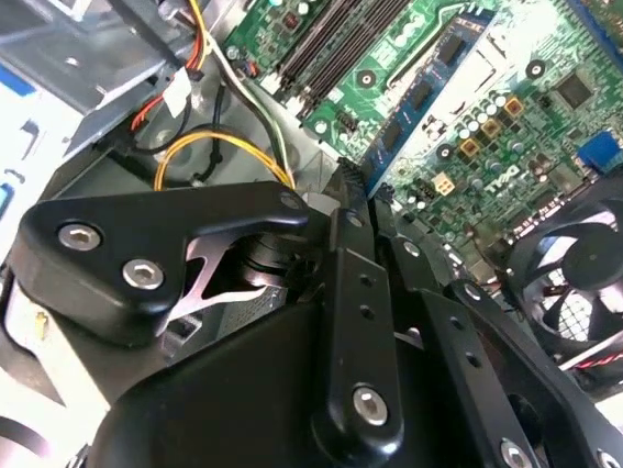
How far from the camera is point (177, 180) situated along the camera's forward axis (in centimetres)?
33.0

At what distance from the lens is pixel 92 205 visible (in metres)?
0.08

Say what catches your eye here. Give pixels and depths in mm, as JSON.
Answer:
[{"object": "black fan", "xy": [589, 271], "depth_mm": 222}, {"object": "green mobo", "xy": [501, 127], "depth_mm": 285}]

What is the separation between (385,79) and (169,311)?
0.24 metres

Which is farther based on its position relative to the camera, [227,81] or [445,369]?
[227,81]

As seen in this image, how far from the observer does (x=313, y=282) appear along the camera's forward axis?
0.10 metres

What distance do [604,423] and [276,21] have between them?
0.25 meters

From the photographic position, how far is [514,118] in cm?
28.0

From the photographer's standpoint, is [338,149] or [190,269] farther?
[338,149]

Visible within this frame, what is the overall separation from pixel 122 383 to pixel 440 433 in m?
0.05

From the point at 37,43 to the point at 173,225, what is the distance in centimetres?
11.8

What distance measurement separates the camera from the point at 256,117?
29.7 centimetres

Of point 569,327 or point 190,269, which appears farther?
point 569,327

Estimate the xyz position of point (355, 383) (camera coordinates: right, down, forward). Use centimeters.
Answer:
(0.7, 2.3, 6.6)

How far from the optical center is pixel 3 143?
0.14m

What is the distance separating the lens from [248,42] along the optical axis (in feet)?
0.86

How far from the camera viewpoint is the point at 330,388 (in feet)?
0.21

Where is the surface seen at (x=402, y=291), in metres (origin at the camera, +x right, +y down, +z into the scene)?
(0.022, 0.014, 0.106)
